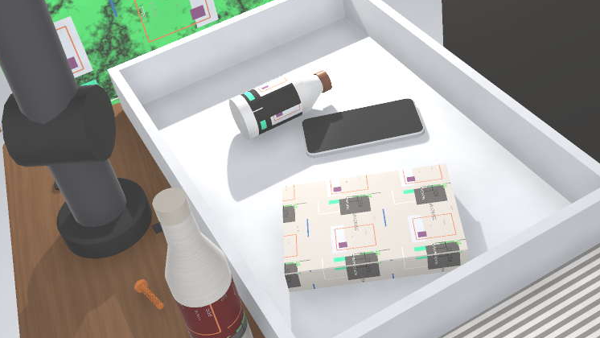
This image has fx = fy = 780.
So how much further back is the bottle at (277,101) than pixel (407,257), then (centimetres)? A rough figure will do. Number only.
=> 21
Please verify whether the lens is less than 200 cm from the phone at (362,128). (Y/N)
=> Y
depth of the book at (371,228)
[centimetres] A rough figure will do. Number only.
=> 88
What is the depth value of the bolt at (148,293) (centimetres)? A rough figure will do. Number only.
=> 90
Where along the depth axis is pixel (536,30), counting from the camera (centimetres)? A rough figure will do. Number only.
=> 117
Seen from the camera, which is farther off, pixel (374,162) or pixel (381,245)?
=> pixel (374,162)
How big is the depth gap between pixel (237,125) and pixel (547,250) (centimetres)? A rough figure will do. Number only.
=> 28
